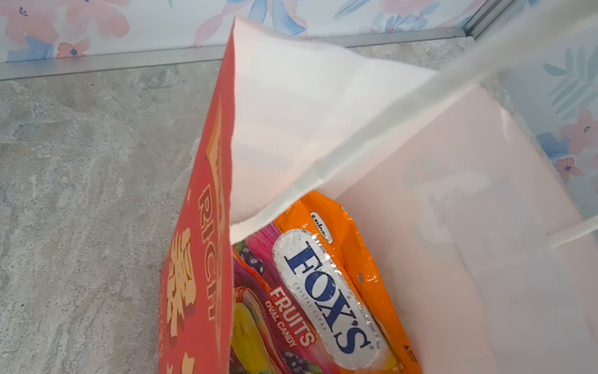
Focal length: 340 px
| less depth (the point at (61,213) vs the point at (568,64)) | point at (61,213) |
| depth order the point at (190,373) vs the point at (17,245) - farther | point at (17,245) |
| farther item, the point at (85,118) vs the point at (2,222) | point at (85,118) |
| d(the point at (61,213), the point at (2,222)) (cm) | 5.3 |
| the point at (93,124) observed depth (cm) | 36.5 |
